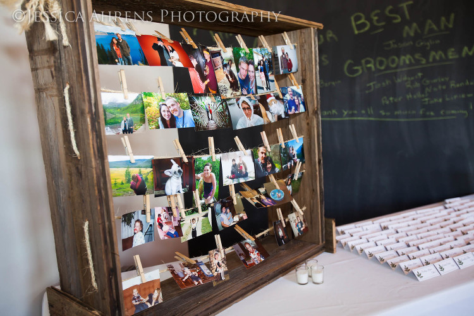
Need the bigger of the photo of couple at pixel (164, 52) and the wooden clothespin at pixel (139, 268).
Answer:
the photo of couple
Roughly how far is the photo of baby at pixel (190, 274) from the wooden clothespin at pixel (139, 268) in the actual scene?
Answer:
0.16m
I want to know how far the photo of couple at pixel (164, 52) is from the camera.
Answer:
1.41m
